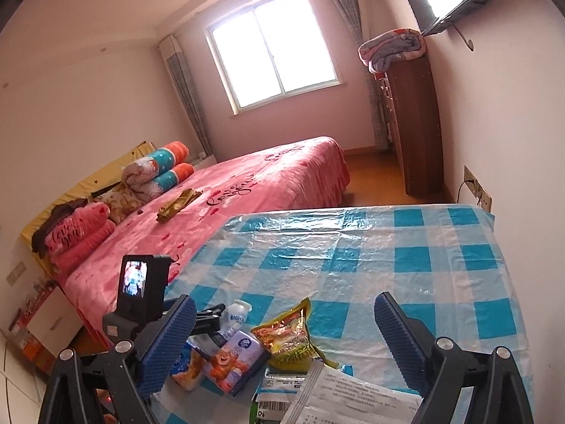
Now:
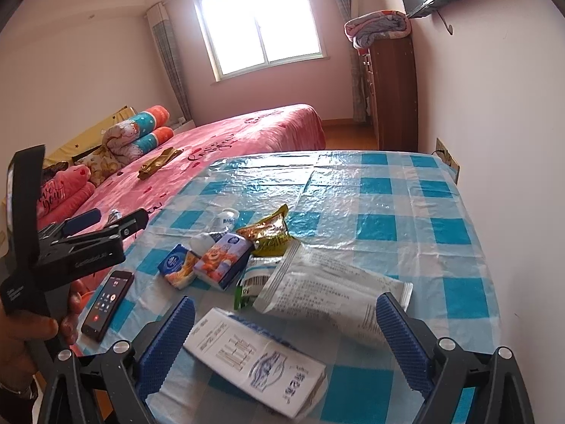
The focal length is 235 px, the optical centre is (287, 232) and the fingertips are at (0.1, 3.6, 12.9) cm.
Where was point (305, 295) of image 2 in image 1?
out of view
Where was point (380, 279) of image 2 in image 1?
[412, 405]
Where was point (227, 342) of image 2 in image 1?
out of view
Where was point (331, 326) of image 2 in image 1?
out of view
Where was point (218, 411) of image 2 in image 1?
out of view
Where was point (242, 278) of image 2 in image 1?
[257, 395]
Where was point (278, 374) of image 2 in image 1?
out of view
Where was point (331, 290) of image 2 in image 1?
out of view
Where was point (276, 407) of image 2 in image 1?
out of view
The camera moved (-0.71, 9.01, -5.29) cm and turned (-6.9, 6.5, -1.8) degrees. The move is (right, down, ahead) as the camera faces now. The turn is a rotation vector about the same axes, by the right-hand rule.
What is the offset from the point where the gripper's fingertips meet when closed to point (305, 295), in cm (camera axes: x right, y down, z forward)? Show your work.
Same point in image 1: out of view, so can't triangulate
Depth: about 20.3 cm
Right of the camera = (x - centre x) * depth / focal length = (305 - 287) * 20.3 / 235 = 1.6 cm
Down from the camera = (y - centre y) * depth / focal length = (295 - 232) * 20.3 / 235 = 5.4 cm
From the fingertips = (right, down, depth) - fingertips = (1.6, 5.4, 20.3) - (0.1, 3.6, 12.9) = (1.5, 1.8, 7.4) cm
If I closed now, would that point be between the fingertips? no
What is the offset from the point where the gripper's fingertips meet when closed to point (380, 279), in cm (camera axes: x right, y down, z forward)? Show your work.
Same point in image 1: (412, 405)
Lens distortion: too large to triangulate
Depth: about 22.6 cm
Right of the camera: about 9.5 cm
Down from the camera: about 4.8 cm
From the fingertips = (right, down, depth) - fingertips = (9.5, 4.8, 22.6) - (0.1, 3.6, 12.9) = (9.4, 1.2, 9.7) cm
If I closed now, would that point be between the fingertips? no
